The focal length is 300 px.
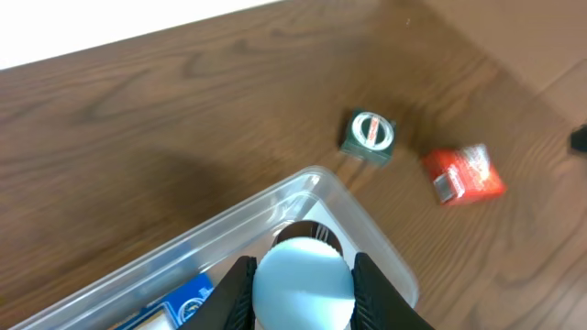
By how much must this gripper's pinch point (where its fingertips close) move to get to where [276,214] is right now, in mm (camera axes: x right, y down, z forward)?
(-18, 14, 192)

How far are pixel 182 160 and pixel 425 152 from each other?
325 millimetres

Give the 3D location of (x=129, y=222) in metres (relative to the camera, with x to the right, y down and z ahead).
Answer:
(-0.162, 0.055, 0.289)

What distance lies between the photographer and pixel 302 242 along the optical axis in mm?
87

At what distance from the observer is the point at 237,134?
0.368 m

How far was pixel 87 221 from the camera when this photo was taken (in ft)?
0.922

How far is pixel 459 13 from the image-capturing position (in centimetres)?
61.3

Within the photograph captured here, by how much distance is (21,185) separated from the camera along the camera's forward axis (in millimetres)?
283

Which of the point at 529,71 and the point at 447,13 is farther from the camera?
the point at 447,13

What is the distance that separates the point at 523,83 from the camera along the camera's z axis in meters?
0.576

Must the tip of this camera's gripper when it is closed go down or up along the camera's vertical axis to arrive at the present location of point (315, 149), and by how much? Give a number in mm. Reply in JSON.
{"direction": "up", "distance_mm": 54}

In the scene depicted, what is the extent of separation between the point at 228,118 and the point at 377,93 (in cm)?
23.6

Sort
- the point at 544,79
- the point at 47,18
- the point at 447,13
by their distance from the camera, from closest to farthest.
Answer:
the point at 47,18
the point at 544,79
the point at 447,13

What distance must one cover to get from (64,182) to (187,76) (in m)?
0.191

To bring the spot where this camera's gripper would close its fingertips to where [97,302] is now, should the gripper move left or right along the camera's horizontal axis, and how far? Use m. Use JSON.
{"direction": "left", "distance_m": 0.131}

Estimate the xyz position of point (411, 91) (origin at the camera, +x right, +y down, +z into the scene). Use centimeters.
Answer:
(18.9, -12.2, 48.7)

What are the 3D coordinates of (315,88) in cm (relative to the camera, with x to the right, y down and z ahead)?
(2.8, -11.4, 43.9)

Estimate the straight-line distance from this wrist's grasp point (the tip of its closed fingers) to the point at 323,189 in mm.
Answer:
160

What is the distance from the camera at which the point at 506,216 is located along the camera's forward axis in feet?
1.313

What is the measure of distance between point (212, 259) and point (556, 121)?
0.635m

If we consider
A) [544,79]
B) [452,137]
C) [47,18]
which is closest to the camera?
[47,18]

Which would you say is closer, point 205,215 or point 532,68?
point 205,215

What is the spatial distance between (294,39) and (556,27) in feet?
1.530

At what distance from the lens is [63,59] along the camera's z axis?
14.39 inches

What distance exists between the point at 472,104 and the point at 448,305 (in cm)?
34.7

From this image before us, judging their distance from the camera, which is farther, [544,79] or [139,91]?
[544,79]

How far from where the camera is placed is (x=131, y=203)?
11.73 inches
